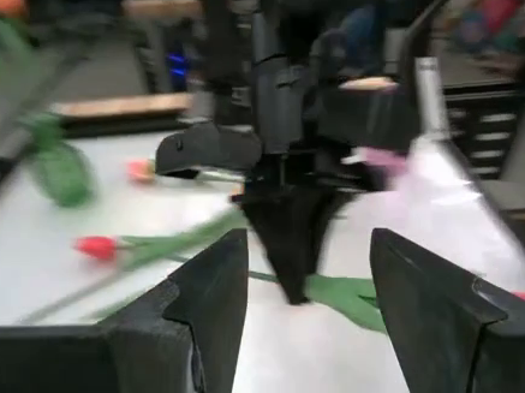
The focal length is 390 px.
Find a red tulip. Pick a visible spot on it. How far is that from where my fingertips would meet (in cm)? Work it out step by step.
Where the fingertips would meet: at (310, 248), depth ≈ 11.0 cm
Red tulip: at (97, 246), depth ≈ 47.6 cm
Forward = object depth - fingertip depth = 47.6 - 11.0 = 36.6 cm
Right of the fingertips ≈ -22.7 cm
Down from the fingertips ≈ 6.2 cm
Total distance = √(forward² + right² + down²) = √(36.6² + (-22.7)² + 6.2²) = 43.5 cm
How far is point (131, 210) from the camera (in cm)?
56.3
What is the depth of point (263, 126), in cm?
24.2
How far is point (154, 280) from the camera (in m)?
0.45
